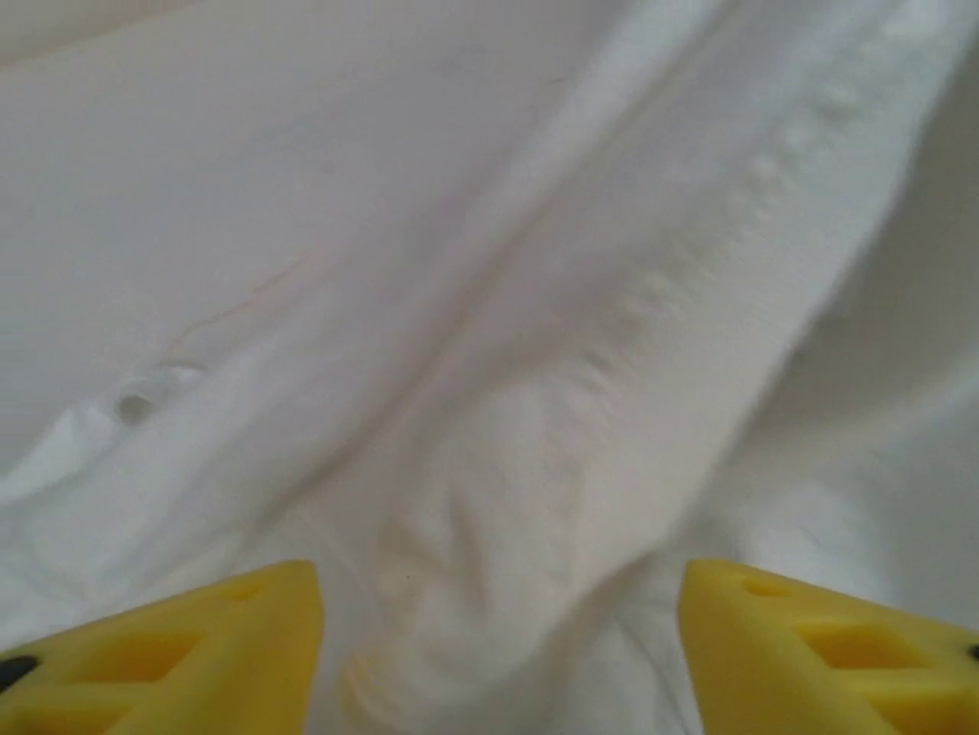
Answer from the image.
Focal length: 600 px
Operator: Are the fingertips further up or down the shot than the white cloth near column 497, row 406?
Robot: down
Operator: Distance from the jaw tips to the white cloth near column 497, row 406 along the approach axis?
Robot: 13.6 cm
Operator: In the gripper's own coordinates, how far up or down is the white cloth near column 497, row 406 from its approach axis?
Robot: down 4.4 cm
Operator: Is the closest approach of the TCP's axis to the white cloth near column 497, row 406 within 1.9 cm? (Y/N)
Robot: N
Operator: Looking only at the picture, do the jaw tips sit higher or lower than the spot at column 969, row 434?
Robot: lower
